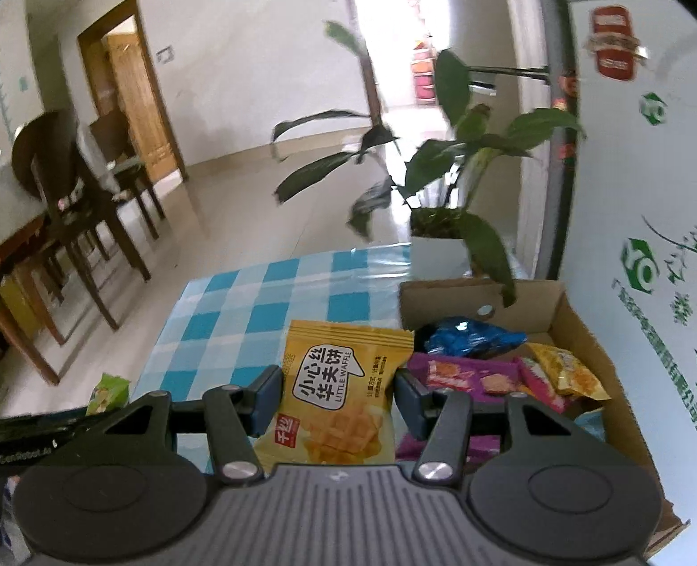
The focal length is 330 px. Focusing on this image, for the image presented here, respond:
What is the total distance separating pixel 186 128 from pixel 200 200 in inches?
40.32

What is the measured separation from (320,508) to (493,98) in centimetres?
58.6

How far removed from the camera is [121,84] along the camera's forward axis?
2.447 m

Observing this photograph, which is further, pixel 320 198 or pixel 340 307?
pixel 320 198

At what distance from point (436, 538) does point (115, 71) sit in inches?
159.50

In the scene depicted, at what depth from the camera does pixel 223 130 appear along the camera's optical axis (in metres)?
2.453

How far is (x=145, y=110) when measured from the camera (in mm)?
2748

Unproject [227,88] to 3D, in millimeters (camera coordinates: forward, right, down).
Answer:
(2228, -963, -1589)

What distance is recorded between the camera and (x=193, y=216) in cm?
176.9

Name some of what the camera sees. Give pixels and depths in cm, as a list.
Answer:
- yellow Little Waffle packet (341, 393): 13.4 cm
- blue packet (475, 339): 26.2 cm
- green packet (107, 393): 18.2 cm
- open cardboard box (568, 313): 30.2 cm
- purple packet (466, 377): 22.1 cm
- yellow-orange packet (568, 371): 23.9 cm

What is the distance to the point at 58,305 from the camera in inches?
49.80

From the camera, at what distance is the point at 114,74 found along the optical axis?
7.606 feet

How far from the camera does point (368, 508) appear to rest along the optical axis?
45mm

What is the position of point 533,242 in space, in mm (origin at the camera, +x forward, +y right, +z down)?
(511, 323, -74)

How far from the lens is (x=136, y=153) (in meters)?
1.657

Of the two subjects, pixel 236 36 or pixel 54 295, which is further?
pixel 236 36

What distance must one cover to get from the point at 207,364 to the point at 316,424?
0.311 metres

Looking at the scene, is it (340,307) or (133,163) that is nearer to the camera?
(340,307)
